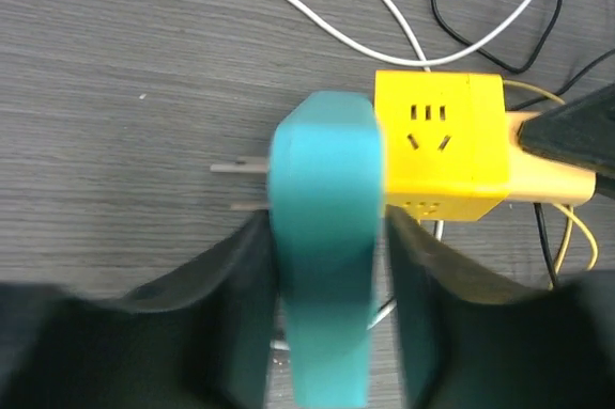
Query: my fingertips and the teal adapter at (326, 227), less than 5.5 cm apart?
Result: Yep.
